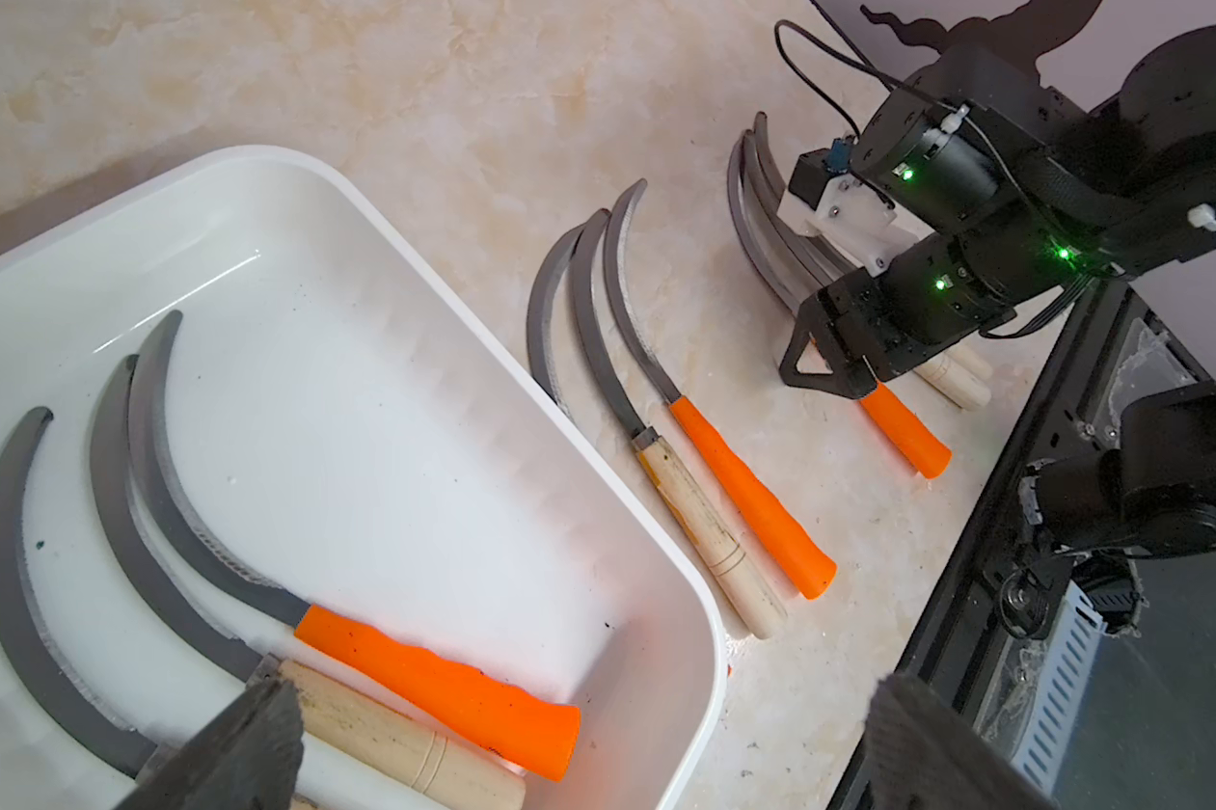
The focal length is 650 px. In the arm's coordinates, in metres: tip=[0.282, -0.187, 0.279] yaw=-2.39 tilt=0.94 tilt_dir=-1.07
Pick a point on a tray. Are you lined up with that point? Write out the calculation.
Tray: pixel (408, 438)
Spot straight below the gripper: (408, 681)
Gap right in the image ~ -0.011 m
Gap up in the image ~ 0.116 m
Image right, in the arm's axes = (cos(yaw), sin(yaw)) = (cos(-2.39), sin(-2.39)) = (-0.731, -0.683)
Image up, in the arm's axes = (-sin(yaw), cos(yaw)) = (0.683, -0.731)
Move = gap right * image right + gap up * image up = -0.011 * (-0.731, -0.683) + 0.116 * (0.683, -0.731) = (0.087, -0.077) m
Target = tip + move = (0.282, -0.187) + (0.087, -0.077) = (0.369, -0.264) m
Distance to move = sqrt(0.087**2 + (-0.077)**2) = 0.116 m
Lined up (within 0.02 m)? 0.116 >= 0.02, so no
